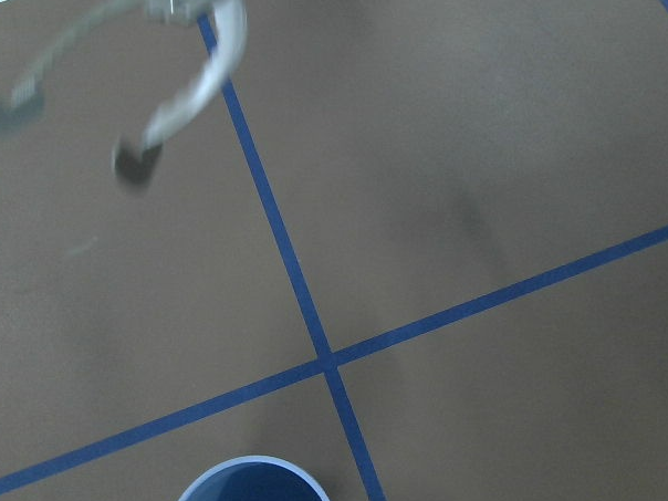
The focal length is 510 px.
Between pixel <231, 286> and pixel <523, 19>, which is nearer the lens?
Pixel <231, 286>
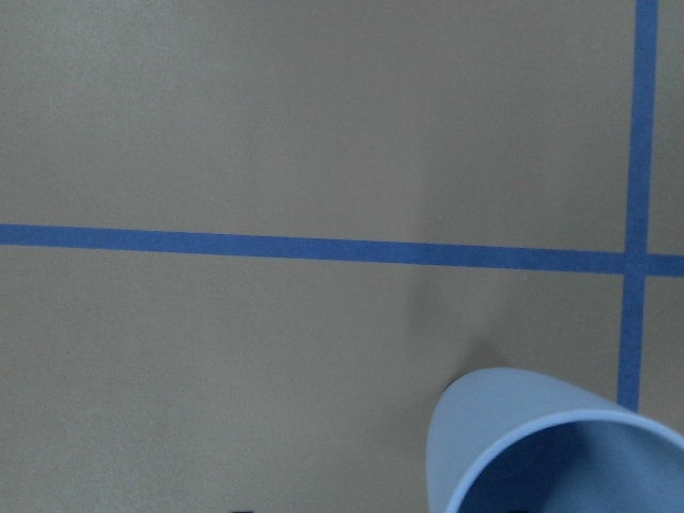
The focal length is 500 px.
Between pixel <461, 452> and pixel <27, 159>, which is nearer the lens?
Pixel <461, 452>
